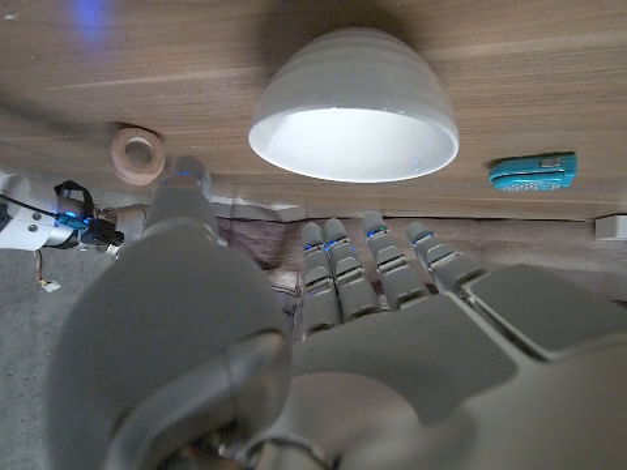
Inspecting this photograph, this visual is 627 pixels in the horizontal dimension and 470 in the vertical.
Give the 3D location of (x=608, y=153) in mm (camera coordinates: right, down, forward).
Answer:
(326, -82, 323)

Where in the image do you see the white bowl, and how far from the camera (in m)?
(353,105), 0.139 m

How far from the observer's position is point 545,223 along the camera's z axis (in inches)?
27.24

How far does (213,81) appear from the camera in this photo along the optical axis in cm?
25.6

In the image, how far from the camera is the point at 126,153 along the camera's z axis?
0.38 m

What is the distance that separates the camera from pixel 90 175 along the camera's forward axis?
0.70 metres

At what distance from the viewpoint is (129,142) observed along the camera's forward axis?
0.37m

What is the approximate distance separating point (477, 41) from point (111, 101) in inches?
13.33

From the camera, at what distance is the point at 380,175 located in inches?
10.04

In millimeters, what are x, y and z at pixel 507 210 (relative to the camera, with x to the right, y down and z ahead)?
(445, -50, 665)

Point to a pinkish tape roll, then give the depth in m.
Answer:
(137,150), 0.390 m

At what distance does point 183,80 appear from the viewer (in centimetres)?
25.8

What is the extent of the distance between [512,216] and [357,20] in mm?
709

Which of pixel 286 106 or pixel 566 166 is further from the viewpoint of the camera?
pixel 566 166

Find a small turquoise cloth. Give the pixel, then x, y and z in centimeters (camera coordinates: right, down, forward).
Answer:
(534, 171), at (26.0, -6.8, 34.2)

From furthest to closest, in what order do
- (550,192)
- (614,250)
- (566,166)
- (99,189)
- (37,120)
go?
(99,189) > (614,250) > (550,192) > (37,120) > (566,166)

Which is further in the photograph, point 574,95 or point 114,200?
point 114,200

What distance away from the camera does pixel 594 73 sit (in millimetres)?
202

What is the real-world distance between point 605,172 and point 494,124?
0.751ft

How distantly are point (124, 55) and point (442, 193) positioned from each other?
524 mm
